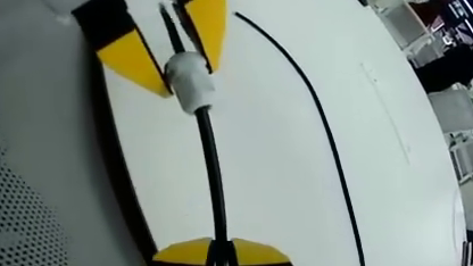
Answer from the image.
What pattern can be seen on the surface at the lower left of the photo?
It has a grid of small dark dots that look like perforations.
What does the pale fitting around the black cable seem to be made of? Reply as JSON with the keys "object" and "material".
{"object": "pale fitting", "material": "plastic"}
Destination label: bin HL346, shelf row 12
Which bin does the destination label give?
The label gives bin HL346.
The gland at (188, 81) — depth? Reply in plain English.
Close to 4.2 inches.
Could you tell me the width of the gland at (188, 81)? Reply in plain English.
0.7 inches or so.
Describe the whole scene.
A pale fitting with a black cable running through it is held between black and yellow gripper fingers at the top, and another pair of yellow-tipped fingers is at the bottom. Behind them is a white surface with another black cable lying across it. Pale chairs and some dark shapes are visible in the background at the upper right.
